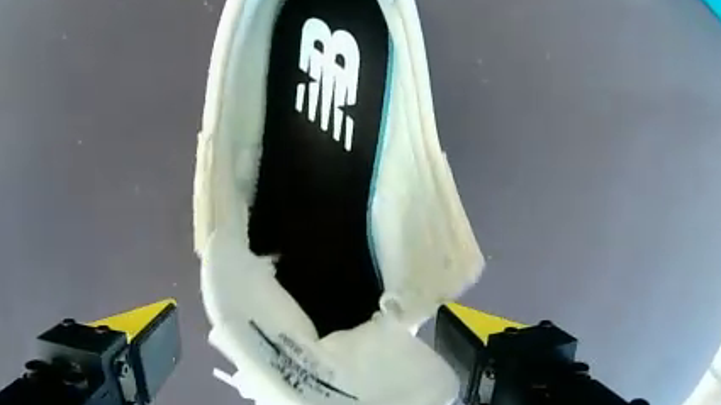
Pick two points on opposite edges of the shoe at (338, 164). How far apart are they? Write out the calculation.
Real size ≈ 8.8 cm
Opposite edges: (196, 186), (441, 149)
Size in pixels = √((441 - 196)² + (186 - 149)²) = 248 px
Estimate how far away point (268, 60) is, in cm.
15.8
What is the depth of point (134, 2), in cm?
18.9
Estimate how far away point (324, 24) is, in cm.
15.2
